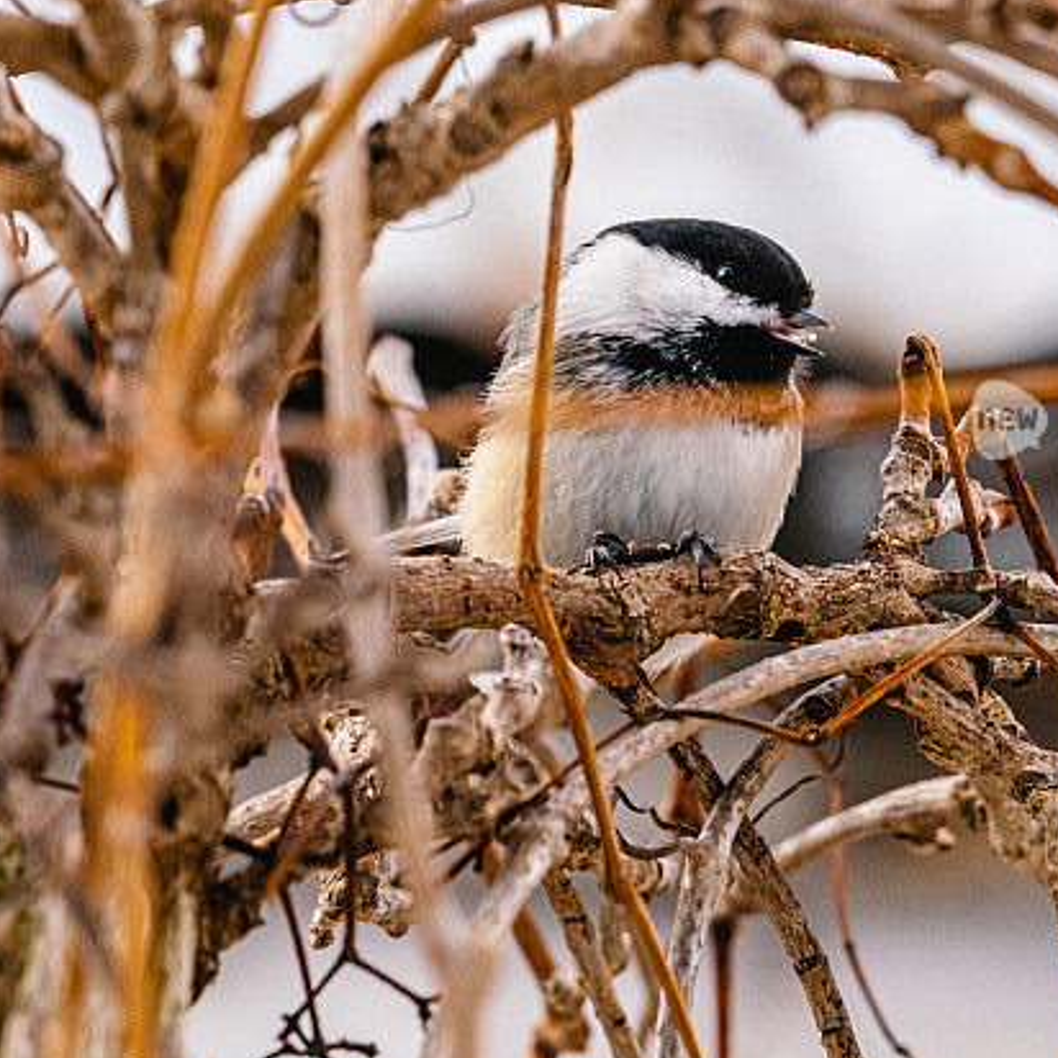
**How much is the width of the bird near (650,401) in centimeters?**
5.6 centimetres.

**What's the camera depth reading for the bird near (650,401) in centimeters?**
38.3 centimetres.

